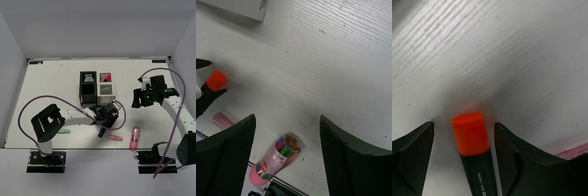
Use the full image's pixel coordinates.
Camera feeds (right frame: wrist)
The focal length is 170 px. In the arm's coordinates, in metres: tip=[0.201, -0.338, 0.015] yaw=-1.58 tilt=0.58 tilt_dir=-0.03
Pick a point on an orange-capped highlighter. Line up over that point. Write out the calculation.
Orange-capped highlighter: at (479, 180)
Spot straight below the gripper: (463, 126)
Error right in the picture ≈ 0.013 m
Error up in the picture ≈ -0.050 m
Picture right, in the arm's axes = (cos(yaw), sin(yaw)) = (cos(-1.58), sin(-1.58)) = (-0.009, -1.000)
Picture up, in the arm's axes = (-sin(yaw), cos(yaw)) = (1.000, -0.009)
Move = error right * picture right + error up * picture up = 0.013 * (-0.009, -1.000) + (-0.050) * (1.000, -0.009) = (-0.050, -0.013) m
Goal = tip + move = (0.201, -0.338) + (-0.050, -0.013) = (0.151, -0.351) m
Length of the move = sqrt((-0.050)^2 + (-0.013)^2) = 0.052 m
Lined up to begin with (within 0.02 m)? 0.052 >= 0.02, so no
